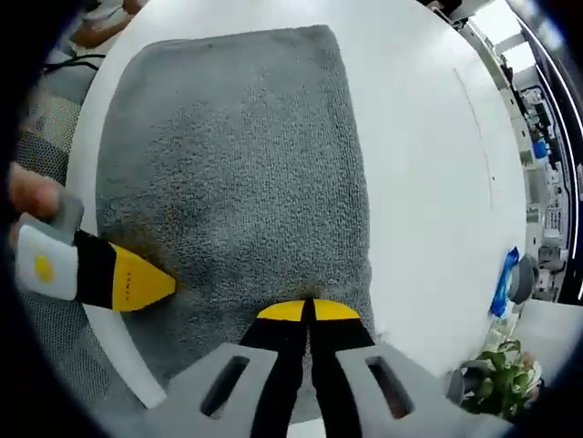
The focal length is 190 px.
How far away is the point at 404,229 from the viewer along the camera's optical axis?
0.144 meters

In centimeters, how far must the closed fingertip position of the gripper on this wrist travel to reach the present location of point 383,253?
5.7

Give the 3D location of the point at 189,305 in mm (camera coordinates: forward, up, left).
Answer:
(92, -57, 69)

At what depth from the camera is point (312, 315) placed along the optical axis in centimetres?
9.3

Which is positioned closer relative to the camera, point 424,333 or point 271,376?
point 271,376

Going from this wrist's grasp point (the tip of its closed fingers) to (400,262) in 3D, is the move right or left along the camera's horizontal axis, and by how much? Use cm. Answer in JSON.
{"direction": "right", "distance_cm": 7.0}

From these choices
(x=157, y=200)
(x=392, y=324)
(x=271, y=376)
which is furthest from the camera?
(x=392, y=324)

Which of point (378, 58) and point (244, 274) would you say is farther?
point (378, 58)

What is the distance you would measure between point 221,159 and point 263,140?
2.7 centimetres

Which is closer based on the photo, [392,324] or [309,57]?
[309,57]

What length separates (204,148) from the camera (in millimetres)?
98

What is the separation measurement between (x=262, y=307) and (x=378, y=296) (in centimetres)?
9.2

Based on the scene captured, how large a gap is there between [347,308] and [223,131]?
0.125 m

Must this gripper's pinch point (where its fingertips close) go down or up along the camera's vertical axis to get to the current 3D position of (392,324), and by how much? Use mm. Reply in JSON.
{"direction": "down", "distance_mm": 48}

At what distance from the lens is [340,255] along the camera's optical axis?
0.116 metres

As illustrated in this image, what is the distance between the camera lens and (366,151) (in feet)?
0.445

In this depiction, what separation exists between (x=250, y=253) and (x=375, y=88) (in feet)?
0.567

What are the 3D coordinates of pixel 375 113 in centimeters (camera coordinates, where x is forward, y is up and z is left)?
(14.0, 8.4, -6.2)

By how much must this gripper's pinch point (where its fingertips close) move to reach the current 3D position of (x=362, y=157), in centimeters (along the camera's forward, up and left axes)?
(0.2, 9.5, -3.1)

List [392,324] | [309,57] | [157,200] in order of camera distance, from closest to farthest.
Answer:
[157,200] → [309,57] → [392,324]

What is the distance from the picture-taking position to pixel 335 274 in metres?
0.115

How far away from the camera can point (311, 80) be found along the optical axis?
0.119 m

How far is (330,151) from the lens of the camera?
0.386 feet

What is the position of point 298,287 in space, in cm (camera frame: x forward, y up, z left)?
(10.9, -4.5, 0.3)

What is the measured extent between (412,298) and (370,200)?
107mm

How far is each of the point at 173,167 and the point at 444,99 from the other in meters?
0.312

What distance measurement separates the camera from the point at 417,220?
149 mm
